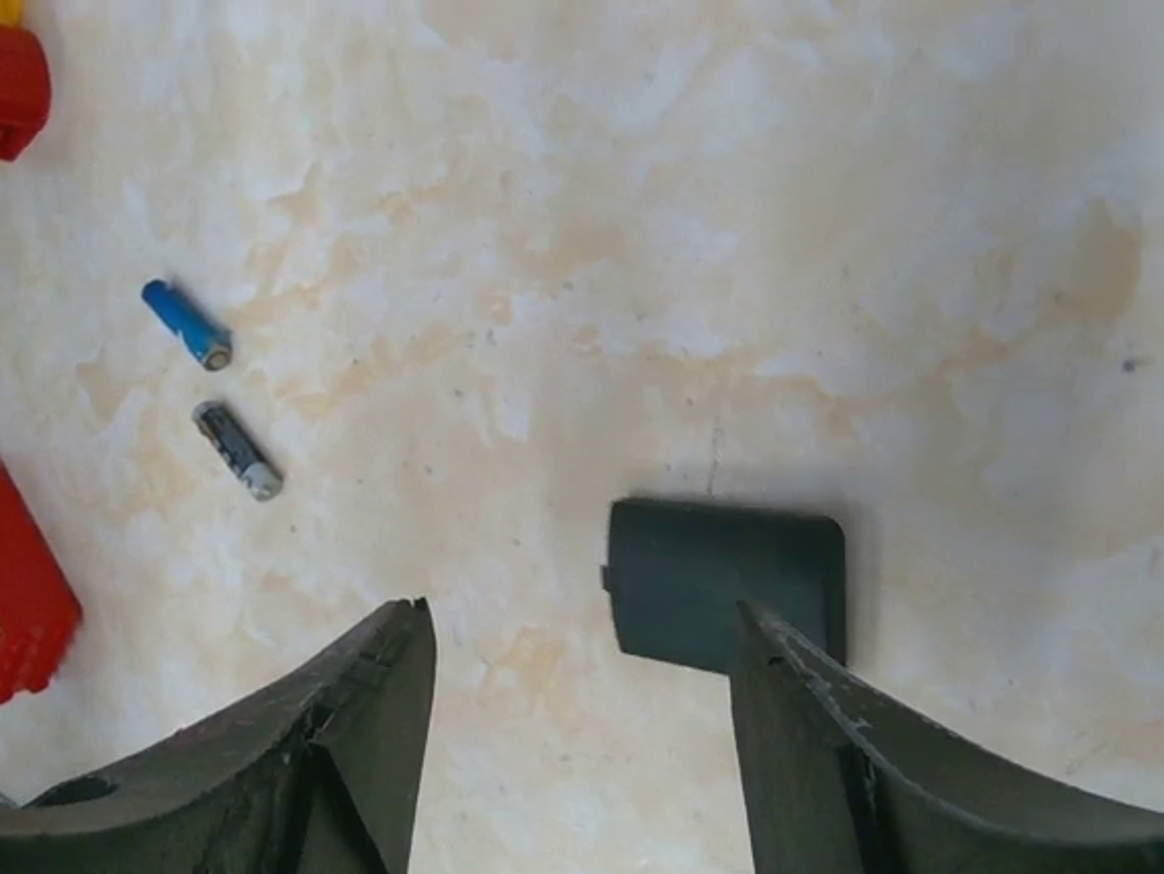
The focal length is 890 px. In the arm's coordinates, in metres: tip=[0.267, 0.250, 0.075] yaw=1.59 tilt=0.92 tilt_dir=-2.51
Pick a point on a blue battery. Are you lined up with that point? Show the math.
Blue battery: pixel (191, 326)
Where the gripper would land, going straight down: (735, 557)
Offset right in the picture: about -0.202 m
Offset up in the picture: about 0.053 m
Picture right, in the arm's axes = (cos(yaw), sin(yaw)) = (cos(1.59), sin(1.59)) = (-0.019, 1.000)
Picture up, in the arm's axes = (-sin(yaw), cos(yaw)) = (-1.000, -0.019)
Move = offset right * picture right + offset up * picture up = -0.202 * (-0.019, 1.000) + 0.053 * (-1.000, -0.019) = (-0.049, -0.203) m
New position = tip + move = (0.267, 0.250) + (-0.049, -0.203) = (0.218, 0.047) m
Length of the move = sqrt((-0.049)^2 + (-0.203)^2) = 0.209 m
Lined up (within 0.02 m)? 0.209 >= 0.02, so no
